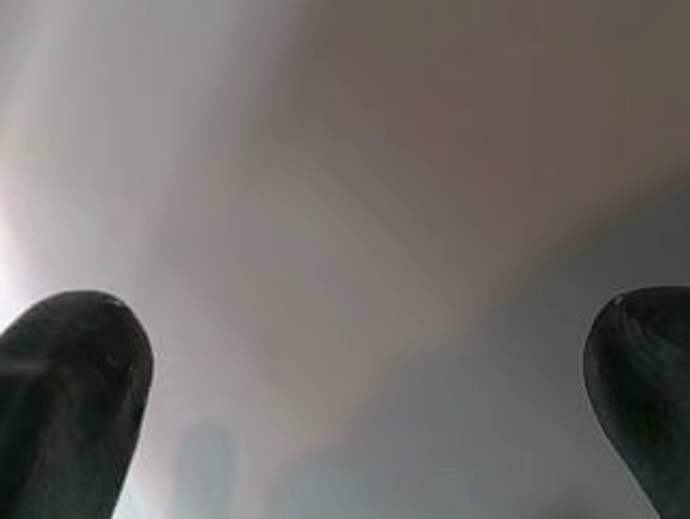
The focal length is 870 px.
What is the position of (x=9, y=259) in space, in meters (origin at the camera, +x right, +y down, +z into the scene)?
(-0.091, 0.000, 0.231)

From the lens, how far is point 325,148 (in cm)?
16.3

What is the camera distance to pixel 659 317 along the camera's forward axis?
0.294 ft

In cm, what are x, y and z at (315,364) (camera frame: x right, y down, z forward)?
(-0.6, 1.9, 15.9)

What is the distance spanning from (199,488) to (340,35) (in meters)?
0.093

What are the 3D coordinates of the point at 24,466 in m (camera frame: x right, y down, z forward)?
(-0.024, 0.015, 0.063)

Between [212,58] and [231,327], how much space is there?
0.196ft

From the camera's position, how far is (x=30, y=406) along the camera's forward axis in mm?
68

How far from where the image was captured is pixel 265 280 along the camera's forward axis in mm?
170

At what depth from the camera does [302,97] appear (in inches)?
6.65

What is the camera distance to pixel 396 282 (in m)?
0.149

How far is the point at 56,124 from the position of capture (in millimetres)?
230

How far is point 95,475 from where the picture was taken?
0.265 feet

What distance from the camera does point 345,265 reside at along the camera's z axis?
157 mm

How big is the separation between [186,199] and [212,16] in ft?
0.135
